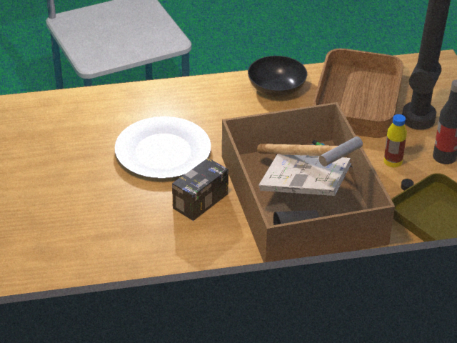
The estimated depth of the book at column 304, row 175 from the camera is 2.53 m.
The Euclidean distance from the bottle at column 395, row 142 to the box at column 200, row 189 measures 0.51 m.
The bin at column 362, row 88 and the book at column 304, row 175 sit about 0.54 m from each other.
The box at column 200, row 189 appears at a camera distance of 2.55 m.
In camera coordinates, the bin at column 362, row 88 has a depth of 2.99 m.
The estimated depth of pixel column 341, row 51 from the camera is 3.04 m.
